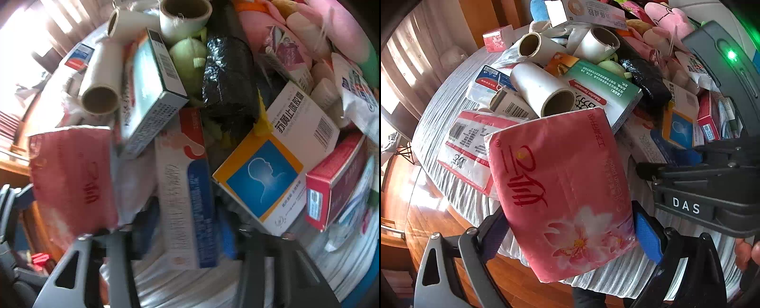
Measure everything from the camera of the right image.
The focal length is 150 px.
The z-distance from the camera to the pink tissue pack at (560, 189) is 87 mm.
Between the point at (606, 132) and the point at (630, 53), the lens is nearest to the point at (606, 132).
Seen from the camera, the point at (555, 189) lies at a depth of 87 mm.
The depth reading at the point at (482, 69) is 149 mm.
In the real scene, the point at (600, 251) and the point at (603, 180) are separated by 52 mm, point to point.
